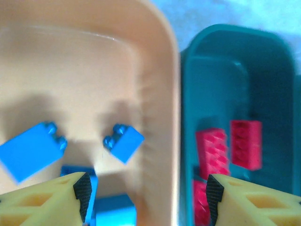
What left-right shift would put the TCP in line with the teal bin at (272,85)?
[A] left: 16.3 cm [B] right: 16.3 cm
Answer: [B] right: 16.3 cm
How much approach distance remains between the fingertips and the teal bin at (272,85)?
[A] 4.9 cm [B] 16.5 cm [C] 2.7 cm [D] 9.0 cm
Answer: [B] 16.5 cm
